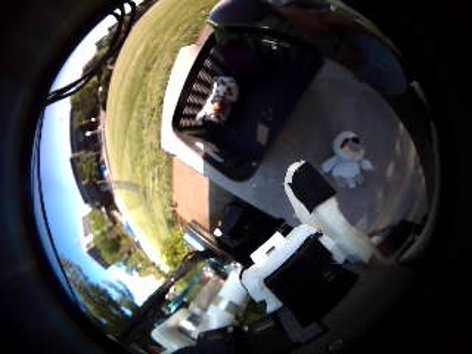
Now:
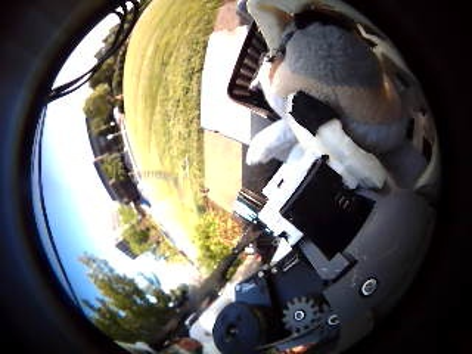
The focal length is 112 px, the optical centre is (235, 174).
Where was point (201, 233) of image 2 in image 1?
[169, 249]
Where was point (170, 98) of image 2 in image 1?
[146, 105]
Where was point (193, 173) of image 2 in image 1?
[162, 186]
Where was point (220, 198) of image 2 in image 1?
[188, 214]
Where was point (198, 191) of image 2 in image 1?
[167, 204]
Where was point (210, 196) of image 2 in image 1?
[178, 211]
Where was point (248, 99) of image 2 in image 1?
[197, 130]
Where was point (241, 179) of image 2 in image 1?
[207, 197]
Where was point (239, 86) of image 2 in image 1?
[186, 116]
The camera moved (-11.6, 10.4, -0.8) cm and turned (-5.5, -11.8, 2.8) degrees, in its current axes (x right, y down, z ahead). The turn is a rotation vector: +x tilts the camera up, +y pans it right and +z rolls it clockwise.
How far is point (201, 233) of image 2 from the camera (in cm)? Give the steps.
Same point in image 1: (169, 249)
Lens distortion: too large to triangulate
Estimated depth ~ 186.6 cm
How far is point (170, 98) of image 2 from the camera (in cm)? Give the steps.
Same point in image 1: (146, 105)
Lens distortion: too large to triangulate
Estimated depth ~ 157.3 cm
